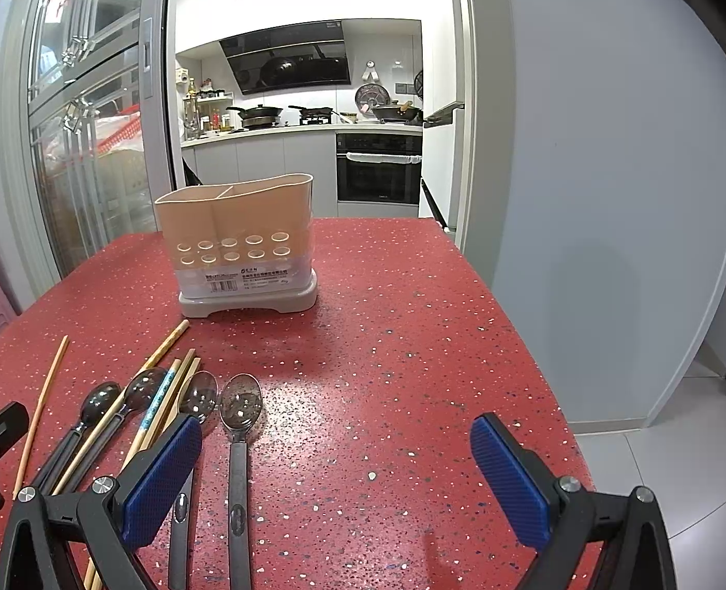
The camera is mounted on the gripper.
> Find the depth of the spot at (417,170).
1842 millimeters from the camera.
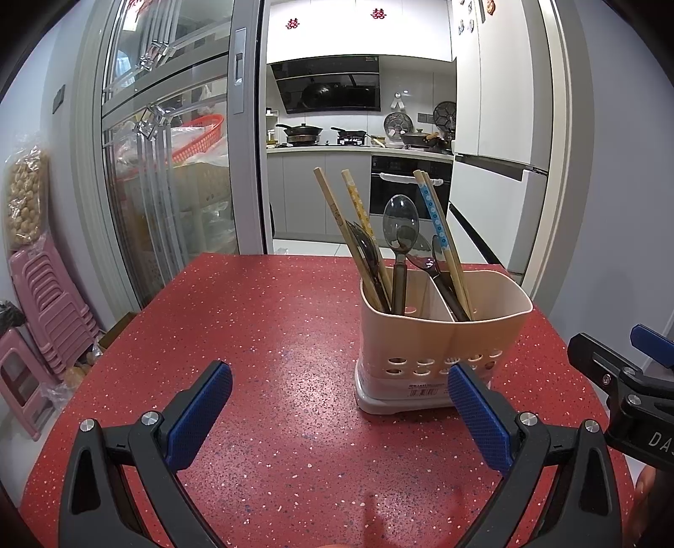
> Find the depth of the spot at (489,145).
660 millimeters from the camera.
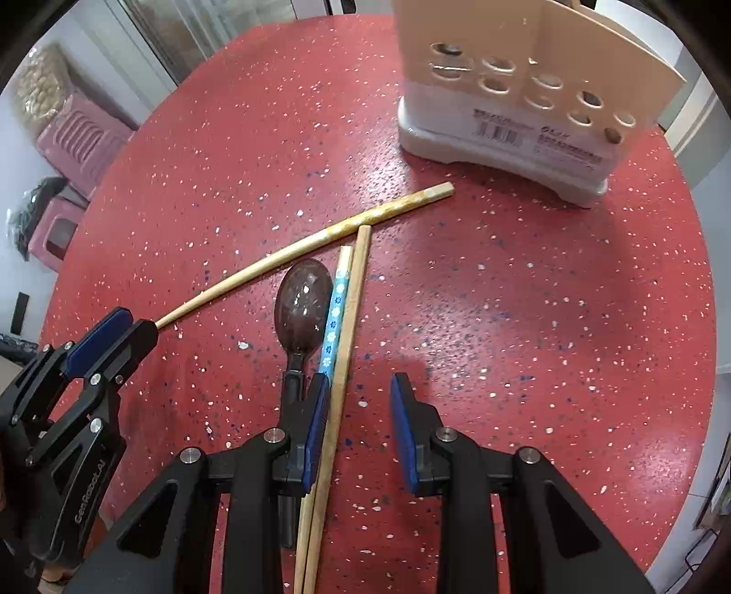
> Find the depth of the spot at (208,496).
57 millimeters from the camera.
